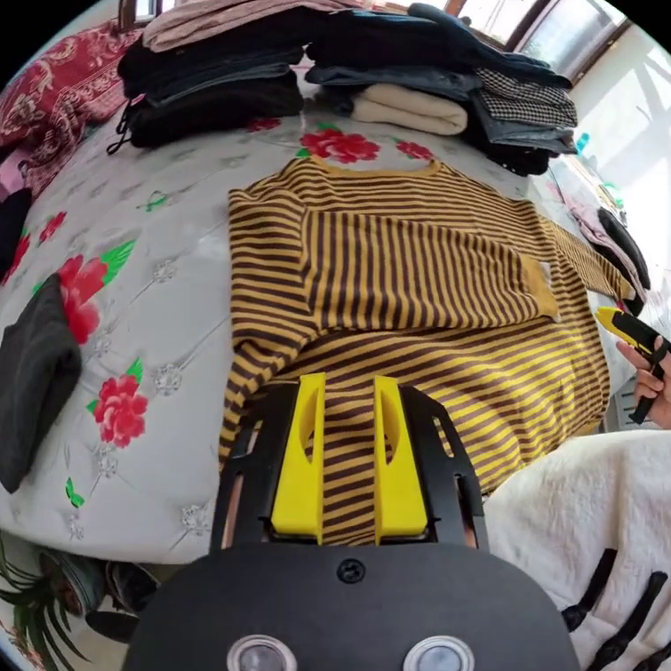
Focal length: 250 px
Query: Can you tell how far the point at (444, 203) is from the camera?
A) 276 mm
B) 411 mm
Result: B) 411 mm
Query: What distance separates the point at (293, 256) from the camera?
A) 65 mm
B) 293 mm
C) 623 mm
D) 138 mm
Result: B) 293 mm
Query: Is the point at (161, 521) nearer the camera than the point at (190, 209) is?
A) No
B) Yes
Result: B) Yes
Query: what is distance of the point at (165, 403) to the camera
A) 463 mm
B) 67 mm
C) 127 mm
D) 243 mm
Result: D) 243 mm
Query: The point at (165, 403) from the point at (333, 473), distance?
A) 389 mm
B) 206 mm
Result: B) 206 mm
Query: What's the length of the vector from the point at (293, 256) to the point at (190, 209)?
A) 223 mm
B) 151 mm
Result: A) 223 mm
